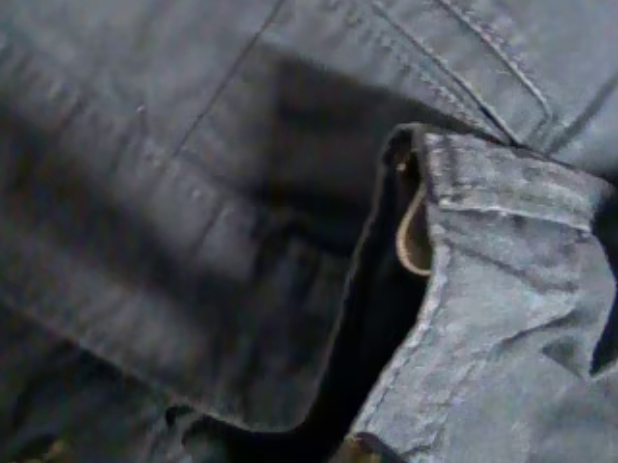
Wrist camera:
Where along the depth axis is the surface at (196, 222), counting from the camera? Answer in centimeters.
12.1 cm

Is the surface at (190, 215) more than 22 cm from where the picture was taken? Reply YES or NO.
NO

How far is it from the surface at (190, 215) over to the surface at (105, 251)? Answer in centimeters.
1.9 cm

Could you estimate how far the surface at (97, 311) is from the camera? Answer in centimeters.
10.8 cm

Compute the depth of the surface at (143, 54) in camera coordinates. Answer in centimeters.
11.9 cm

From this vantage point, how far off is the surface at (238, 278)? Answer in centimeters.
12.4 cm

